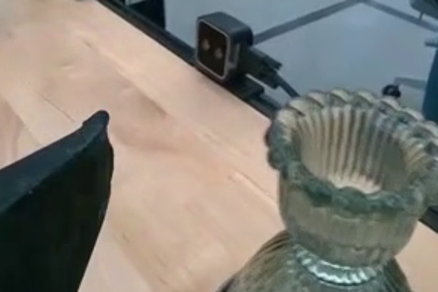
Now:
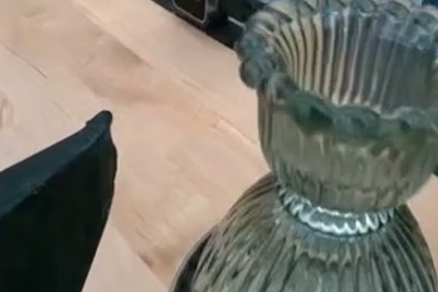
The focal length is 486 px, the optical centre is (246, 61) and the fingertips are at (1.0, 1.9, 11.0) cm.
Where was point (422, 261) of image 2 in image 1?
out of view
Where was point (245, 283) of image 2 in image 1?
out of view
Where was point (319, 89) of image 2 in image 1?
[326, 167]
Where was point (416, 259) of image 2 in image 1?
out of view
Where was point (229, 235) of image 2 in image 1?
[249, 282]
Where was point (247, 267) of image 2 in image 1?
out of view
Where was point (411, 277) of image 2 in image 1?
out of view
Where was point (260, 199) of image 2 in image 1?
[276, 252]
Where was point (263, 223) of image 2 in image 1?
[279, 272]
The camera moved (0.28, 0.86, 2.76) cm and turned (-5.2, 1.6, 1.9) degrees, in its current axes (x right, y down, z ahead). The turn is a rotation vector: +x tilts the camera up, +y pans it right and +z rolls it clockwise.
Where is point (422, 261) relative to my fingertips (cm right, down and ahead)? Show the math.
Match in image 1: out of view, so can't triangulate
Depth by eye ≈ 9.4 cm
Right of the camera = (x - centre x) × depth / focal length = (422 - 246) × 9.4 / 486 = 3.4 cm
Down from the camera = (y - centre y) × depth / focal length = (261 - 61) × 9.4 / 486 = 3.9 cm
Offset = (right, down, depth) - fingertips = (3.4, 3.9, 9.4) - (1.0, 1.9, 11.0) = (2.4, 2.0, -1.6) cm
Between the fingers? maybe
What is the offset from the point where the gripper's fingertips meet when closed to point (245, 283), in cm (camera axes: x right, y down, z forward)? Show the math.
Match in image 1: out of view, so can't triangulate
Depth by eye ≈ 9.1 cm
Right of the camera = (x - centre x) × depth / focal length = (245 - 246) × 9.1 / 486 = 0.0 cm
Down from the camera = (y - centre y) × depth / focal length = (283 - 61) × 9.1 / 486 = 4.2 cm
Offset = (right, down, depth) - fingertips = (0.0, 4.2, 9.1) - (1.0, 1.9, 11.0) = (-1.0, 2.3, -1.9) cm
Between the fingers? maybe
